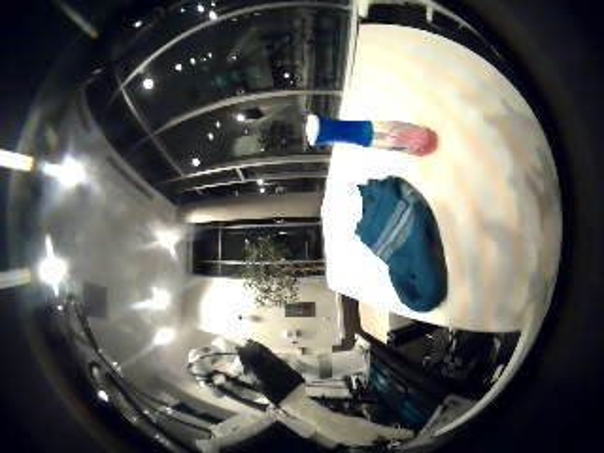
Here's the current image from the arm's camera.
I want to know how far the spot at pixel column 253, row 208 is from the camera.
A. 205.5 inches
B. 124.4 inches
B. 124.4 inches
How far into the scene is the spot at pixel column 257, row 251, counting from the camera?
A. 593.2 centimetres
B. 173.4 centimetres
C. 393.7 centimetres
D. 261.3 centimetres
D. 261.3 centimetres
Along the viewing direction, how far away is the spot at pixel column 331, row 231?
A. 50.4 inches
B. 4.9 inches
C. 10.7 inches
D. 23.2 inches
A. 50.4 inches
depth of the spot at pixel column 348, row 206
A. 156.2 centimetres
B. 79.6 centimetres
B. 79.6 centimetres
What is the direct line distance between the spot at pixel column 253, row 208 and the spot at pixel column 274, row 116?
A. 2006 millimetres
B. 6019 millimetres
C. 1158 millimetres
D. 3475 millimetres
A. 2006 millimetres
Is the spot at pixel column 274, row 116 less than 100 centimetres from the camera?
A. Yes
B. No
B. No
